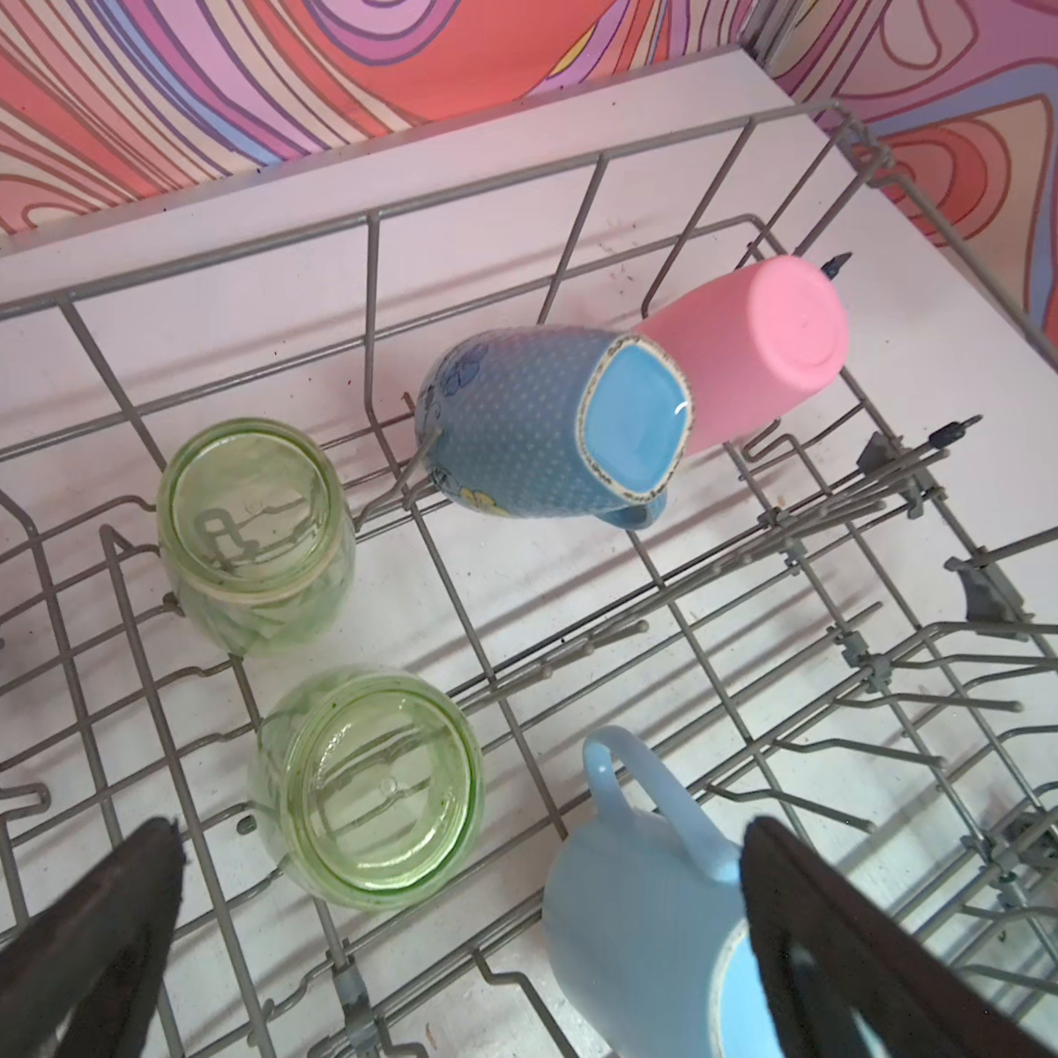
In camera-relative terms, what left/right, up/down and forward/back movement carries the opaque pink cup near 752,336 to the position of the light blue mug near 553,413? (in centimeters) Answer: Left by 9.4 centimetres, down by 4.0 centimetres, back by 5.5 centimetres.
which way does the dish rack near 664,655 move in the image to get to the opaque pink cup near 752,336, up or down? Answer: Up.
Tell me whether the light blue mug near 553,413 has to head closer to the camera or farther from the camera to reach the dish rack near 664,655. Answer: Farther.
